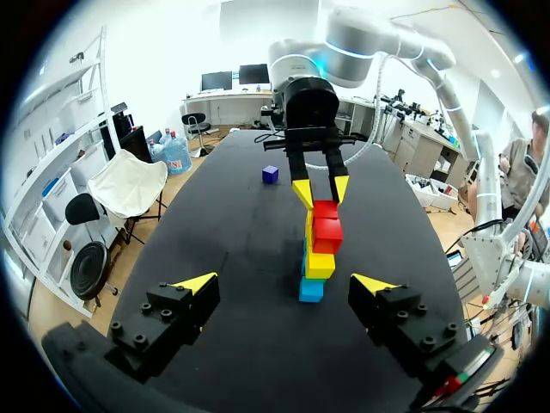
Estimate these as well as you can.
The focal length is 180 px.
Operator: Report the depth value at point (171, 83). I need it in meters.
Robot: 1.771 m
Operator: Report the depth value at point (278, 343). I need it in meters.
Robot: 0.199 m
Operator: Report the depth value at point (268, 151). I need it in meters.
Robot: 0.592 m
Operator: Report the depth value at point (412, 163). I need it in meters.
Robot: 1.600 m
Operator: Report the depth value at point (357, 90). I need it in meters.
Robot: 2.284 m
